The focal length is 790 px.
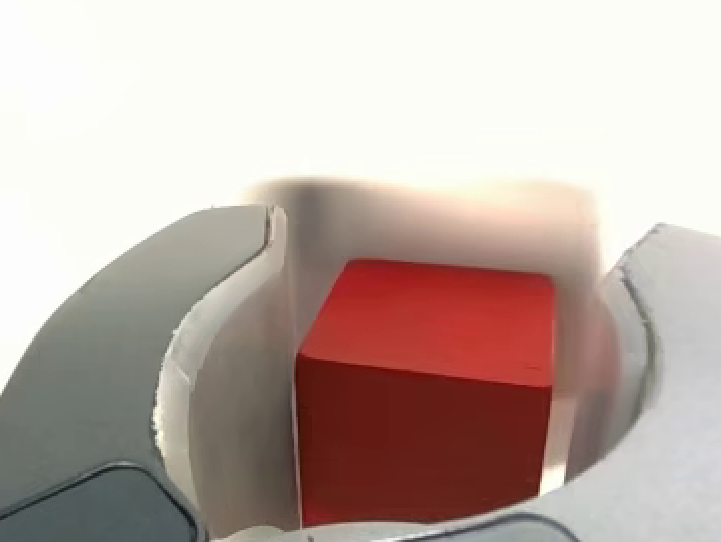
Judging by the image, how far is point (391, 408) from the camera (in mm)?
122

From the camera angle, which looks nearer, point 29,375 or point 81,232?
point 29,375

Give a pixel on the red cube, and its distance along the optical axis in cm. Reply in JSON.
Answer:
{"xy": [423, 391], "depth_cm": 12.0}

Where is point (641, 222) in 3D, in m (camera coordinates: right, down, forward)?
(0.050, -0.009, 0.147)

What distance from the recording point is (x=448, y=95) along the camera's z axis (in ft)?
0.47

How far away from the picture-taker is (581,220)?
0.15 metres

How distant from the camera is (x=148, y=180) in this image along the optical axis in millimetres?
166

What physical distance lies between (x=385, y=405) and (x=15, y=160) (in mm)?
106

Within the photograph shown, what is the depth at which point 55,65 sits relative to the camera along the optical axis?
15.7cm

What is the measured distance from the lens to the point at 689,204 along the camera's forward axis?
146mm

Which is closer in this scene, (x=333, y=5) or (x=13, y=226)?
(x=333, y=5)

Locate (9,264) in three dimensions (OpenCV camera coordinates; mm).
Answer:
(-87, -2, 186)

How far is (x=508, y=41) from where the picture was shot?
0.14 m

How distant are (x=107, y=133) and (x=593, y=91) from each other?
0.313 ft

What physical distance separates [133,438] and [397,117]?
90 mm

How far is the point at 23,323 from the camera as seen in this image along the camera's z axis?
0.19 meters

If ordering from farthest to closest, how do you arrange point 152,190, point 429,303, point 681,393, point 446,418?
point 152,190 > point 429,303 > point 446,418 > point 681,393

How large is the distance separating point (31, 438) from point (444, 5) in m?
0.10
